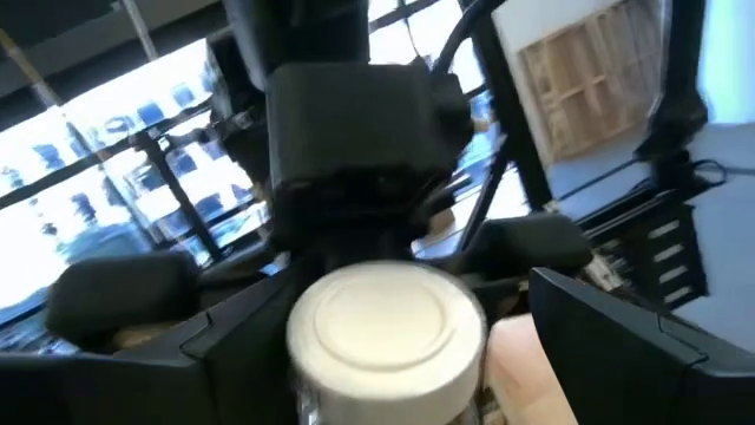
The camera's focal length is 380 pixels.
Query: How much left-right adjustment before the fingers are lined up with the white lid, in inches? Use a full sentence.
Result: In the left-right direction, the white lid is displaced from the claw by 0.3 in to the left.
